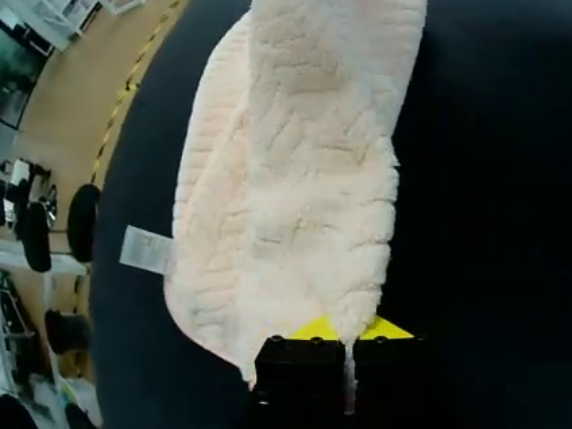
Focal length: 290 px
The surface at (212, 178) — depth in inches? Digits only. 8
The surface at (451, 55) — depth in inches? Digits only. 8
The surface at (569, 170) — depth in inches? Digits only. 6
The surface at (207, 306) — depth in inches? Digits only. 7
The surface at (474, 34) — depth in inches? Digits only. 8
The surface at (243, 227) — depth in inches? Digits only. 7
